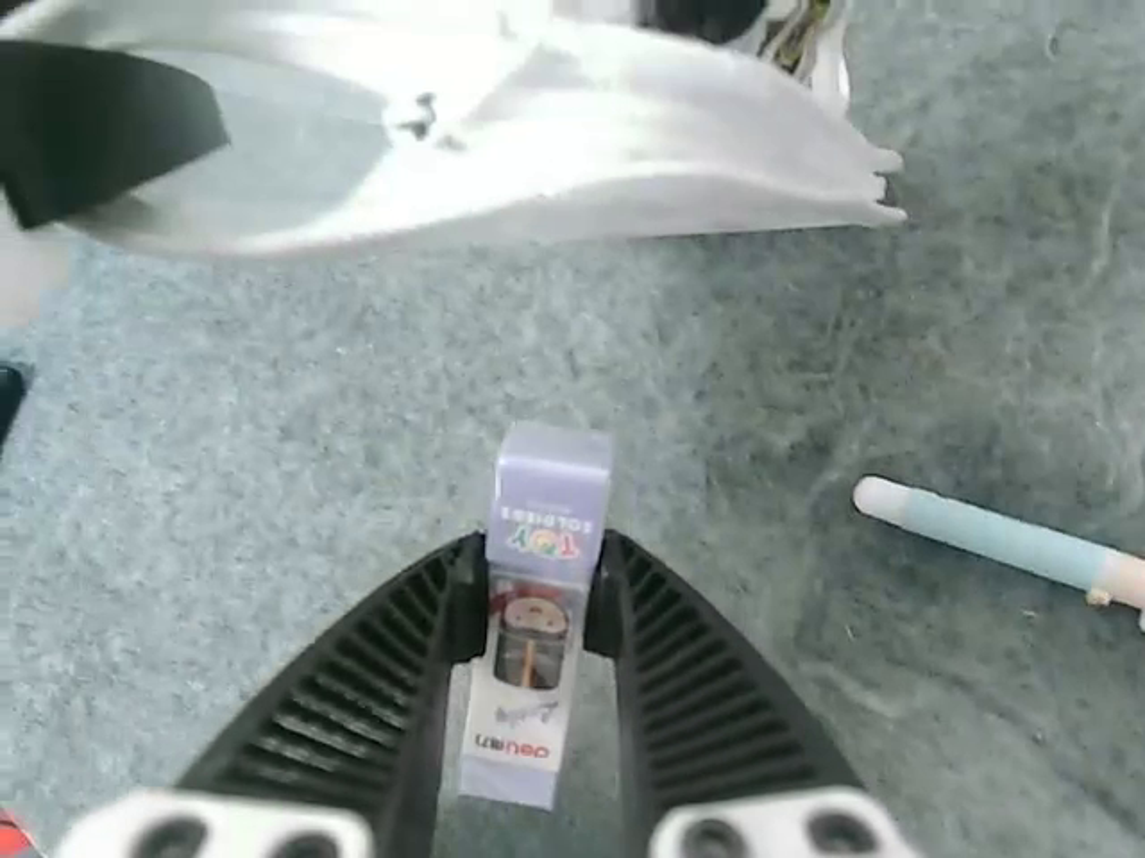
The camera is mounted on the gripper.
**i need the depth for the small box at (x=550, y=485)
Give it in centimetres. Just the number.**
12.1

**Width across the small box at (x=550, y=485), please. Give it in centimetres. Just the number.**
1.5

